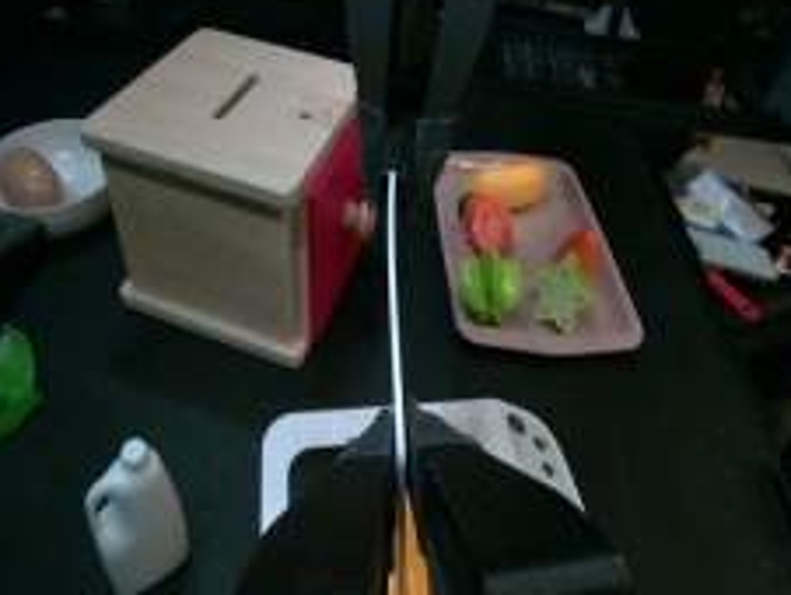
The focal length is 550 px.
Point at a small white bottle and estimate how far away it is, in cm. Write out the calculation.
Pixel: (138, 526)
Opposite edges: (116, 459), (157, 581)
Apparent size = √((157 - 116)² + (581 - 459)²) = 129 px
Actual size ≈ 6.2 cm
Distance = focal length · actual size / apparent size = 550 · 6.2 / 129 = 26.4 cm
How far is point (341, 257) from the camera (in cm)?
42.5
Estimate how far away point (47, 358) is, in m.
0.386
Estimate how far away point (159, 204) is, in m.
0.366
